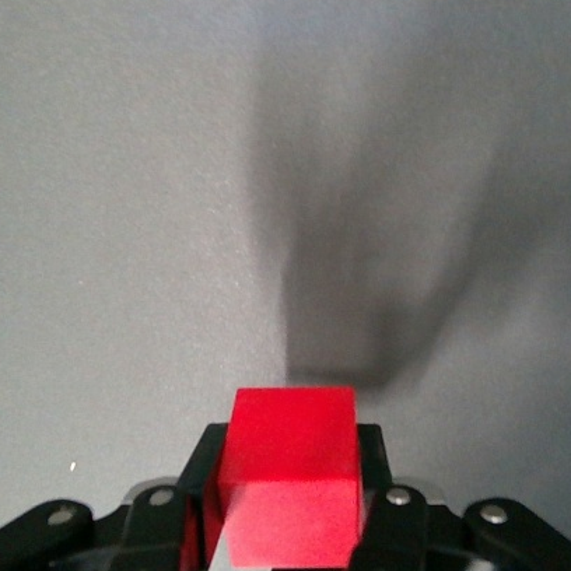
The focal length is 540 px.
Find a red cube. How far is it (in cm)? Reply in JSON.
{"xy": [287, 475], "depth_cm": 13.0}
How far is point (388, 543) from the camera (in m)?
0.10
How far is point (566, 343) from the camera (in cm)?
17.1
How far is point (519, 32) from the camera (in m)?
0.14
